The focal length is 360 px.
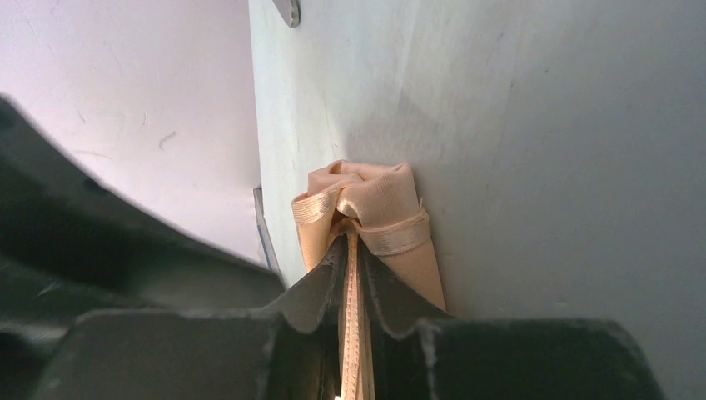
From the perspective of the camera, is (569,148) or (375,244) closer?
(569,148)

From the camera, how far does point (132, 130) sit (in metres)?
0.48

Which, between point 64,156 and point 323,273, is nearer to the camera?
point 323,273

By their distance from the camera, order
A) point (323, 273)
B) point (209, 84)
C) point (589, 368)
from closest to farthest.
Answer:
point (589, 368) → point (323, 273) → point (209, 84)

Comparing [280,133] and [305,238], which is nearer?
[305,238]

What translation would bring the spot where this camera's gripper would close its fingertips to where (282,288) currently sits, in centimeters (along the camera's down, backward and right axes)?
(1.9, 0.3, -2.8)

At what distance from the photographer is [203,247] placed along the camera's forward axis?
139 mm

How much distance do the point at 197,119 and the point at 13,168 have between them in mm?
417

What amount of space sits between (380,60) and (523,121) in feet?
0.21

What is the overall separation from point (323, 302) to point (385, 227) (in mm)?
33

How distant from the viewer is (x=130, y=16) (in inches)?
15.40

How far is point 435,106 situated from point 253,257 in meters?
0.72

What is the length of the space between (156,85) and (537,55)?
49.4 cm

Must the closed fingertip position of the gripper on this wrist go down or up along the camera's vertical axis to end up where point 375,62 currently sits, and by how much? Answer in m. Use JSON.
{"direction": "up", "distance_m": 0.064}

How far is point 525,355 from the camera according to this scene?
0.03 metres

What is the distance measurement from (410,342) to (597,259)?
4.3 centimetres

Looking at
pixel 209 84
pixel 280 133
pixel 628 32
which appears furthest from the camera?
pixel 209 84

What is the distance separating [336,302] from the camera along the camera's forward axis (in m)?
0.08

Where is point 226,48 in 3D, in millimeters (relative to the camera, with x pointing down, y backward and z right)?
(-190, -449, -164)

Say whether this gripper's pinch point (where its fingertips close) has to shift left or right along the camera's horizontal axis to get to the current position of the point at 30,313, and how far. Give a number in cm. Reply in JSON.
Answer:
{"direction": "left", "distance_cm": 8.3}

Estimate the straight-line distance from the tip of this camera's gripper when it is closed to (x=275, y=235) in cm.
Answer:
34.5

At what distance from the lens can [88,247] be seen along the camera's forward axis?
12.2cm

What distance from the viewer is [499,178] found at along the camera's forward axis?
79 mm

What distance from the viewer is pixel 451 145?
0.09 metres

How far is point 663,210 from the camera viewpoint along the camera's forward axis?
0.05 m

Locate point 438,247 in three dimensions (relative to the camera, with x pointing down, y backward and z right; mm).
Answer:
(14, -106, 24)

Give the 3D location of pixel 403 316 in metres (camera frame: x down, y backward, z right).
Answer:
(0.023, -0.071, 0.009)
